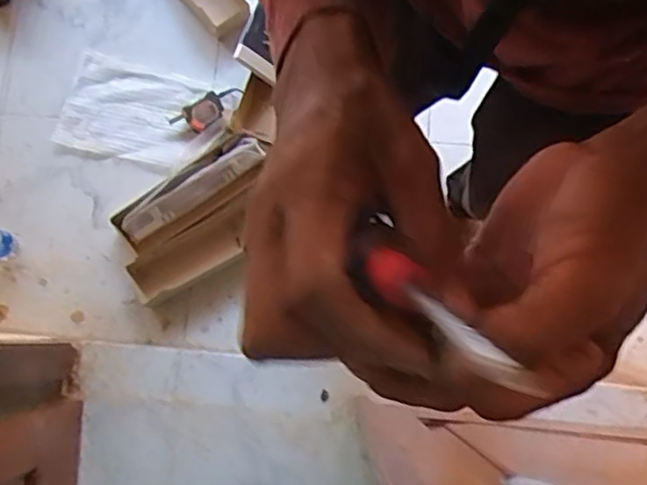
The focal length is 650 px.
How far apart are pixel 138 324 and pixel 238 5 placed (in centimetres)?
76.3

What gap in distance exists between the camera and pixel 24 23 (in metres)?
1.380

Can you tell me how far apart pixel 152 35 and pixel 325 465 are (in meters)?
1.042

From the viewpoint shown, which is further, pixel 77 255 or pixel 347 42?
pixel 77 255

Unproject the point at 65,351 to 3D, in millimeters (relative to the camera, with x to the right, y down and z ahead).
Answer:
(-526, 220, 1312)

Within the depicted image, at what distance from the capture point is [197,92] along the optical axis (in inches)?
57.66

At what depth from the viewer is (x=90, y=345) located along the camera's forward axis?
1346 millimetres

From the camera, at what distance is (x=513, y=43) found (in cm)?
52.4

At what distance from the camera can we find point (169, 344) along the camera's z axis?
53.66 inches

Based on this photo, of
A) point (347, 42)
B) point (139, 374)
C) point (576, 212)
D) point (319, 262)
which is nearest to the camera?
point (319, 262)

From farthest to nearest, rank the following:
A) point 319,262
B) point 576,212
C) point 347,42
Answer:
1. point 347,42
2. point 576,212
3. point 319,262

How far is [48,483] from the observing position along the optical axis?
1216 mm

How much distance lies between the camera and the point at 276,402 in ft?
4.244

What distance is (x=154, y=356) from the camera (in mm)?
1355

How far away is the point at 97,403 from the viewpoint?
1308 millimetres

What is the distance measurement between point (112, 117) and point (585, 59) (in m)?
1.188

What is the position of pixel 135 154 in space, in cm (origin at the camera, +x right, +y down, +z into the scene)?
(-42.5, -19.9, 144.0)

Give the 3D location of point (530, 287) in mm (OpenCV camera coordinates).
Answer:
(75, 16, 238)

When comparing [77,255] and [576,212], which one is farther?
[77,255]

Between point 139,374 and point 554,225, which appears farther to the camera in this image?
point 139,374

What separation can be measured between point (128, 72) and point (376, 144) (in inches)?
54.60

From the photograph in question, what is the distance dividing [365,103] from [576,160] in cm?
9.5

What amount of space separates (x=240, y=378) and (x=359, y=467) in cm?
28.9
